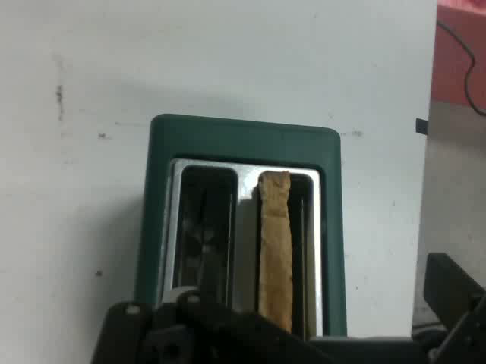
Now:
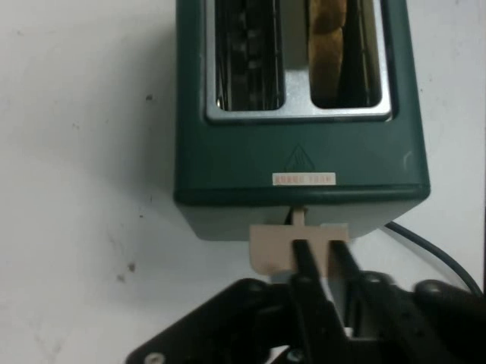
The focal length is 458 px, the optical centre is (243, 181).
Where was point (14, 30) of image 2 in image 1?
out of view
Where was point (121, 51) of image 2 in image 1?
[79, 221]
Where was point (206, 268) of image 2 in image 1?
out of view
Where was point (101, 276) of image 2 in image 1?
out of view
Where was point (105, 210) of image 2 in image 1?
out of view
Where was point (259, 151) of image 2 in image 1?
out of view
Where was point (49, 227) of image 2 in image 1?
out of view
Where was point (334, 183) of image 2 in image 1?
out of view
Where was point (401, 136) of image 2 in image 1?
out of view
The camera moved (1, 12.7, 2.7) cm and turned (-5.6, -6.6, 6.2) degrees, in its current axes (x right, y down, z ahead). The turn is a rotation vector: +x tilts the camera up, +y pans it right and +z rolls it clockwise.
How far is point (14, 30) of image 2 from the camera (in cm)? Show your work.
In image 1: out of view, so can't triangulate
Estimated depth ≈ 42.9 cm
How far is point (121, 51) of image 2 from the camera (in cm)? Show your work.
In image 1: (79, 221)
Lens distortion: small
Without the rotation = (79, 221) rotated by (5.6, 6.6, -6.2) degrees = (140, 190)
Disparity in y = 190 − 51 = 139 px
Pixels from centre = 190 − 181 = 9 px
Depth = (focal length × move down − pixels from centre × move ahead) ÷ disparity = (458 × 12.7 − 9 × 2.7) ÷ 139 = (5816.6 − 24.3) ÷ 139 = 5792.3 ÷ 139 = 41.7 cm
